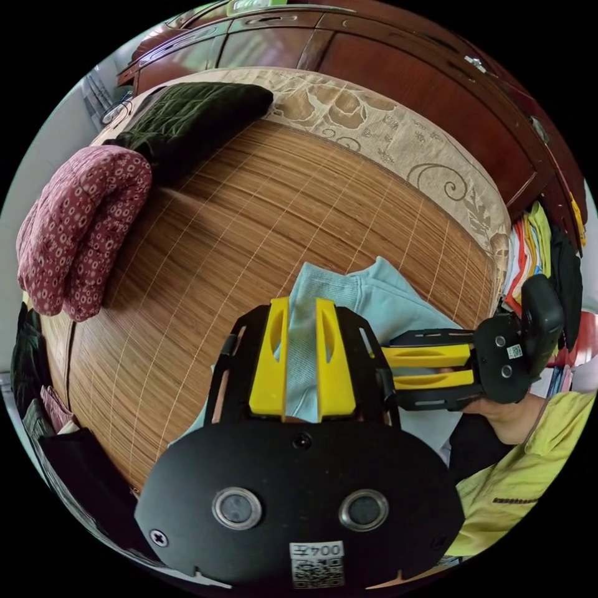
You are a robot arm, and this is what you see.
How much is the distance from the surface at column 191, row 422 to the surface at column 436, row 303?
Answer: 49.7 cm
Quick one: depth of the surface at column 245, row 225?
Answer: 26.7 cm
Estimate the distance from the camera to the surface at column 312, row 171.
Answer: 28.6 cm
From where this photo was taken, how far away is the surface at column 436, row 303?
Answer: 28.0 cm
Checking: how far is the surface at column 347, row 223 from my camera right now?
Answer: 28.1 cm
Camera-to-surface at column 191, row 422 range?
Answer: 22.7 cm
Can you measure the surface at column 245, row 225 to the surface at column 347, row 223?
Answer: 17.3 cm
